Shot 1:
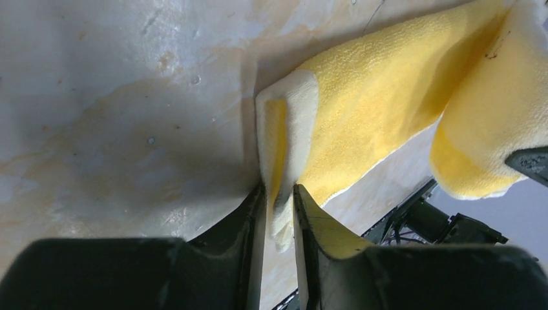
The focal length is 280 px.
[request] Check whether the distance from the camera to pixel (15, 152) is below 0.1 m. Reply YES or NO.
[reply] YES
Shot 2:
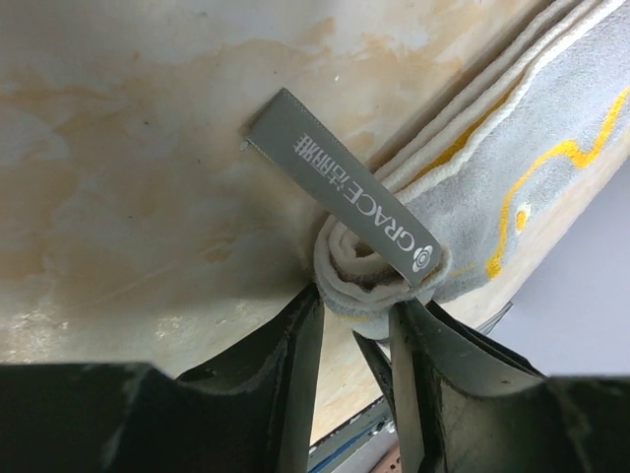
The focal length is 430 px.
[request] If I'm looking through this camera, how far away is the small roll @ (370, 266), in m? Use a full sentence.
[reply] The z-distance from the camera to the small roll @ (370, 266) is 0.123 m.
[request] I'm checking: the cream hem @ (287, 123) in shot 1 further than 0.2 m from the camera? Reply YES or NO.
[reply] NO
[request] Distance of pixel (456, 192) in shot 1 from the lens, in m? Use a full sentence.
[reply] Measured from the camera, pixel (456, 192) in shot 1 is 0.204 m away.
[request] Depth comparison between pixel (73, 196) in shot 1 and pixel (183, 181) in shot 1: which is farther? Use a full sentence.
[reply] For pixel (73, 196) in shot 1 versus pixel (183, 181) in shot 1, the deeper object is pixel (183, 181) in shot 1.
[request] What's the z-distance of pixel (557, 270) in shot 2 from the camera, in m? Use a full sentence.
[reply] The z-distance from the camera to pixel (557, 270) in shot 2 is 0.740 m.
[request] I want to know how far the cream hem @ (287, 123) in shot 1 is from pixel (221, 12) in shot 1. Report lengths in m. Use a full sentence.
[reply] distance from the cream hem @ (287, 123) in shot 1 to pixel (221, 12) in shot 1 is roughly 0.045 m
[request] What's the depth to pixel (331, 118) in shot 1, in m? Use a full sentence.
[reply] Pixel (331, 118) in shot 1 appears at a camera distance of 0.136 m.
